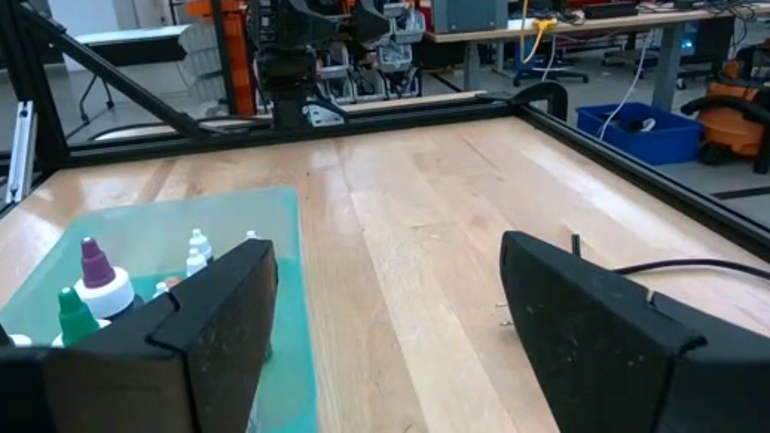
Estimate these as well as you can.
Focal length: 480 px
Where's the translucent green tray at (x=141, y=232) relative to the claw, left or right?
left
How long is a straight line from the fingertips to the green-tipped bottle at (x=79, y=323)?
0.189 metres
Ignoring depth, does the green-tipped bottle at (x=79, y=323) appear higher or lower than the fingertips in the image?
lower
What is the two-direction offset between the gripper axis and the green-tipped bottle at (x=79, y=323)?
0.137 metres left and 0.093 metres down
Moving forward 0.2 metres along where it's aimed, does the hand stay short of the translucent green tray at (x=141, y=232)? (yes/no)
yes
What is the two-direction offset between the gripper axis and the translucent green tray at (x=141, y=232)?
0.199 metres left and 0.157 metres down
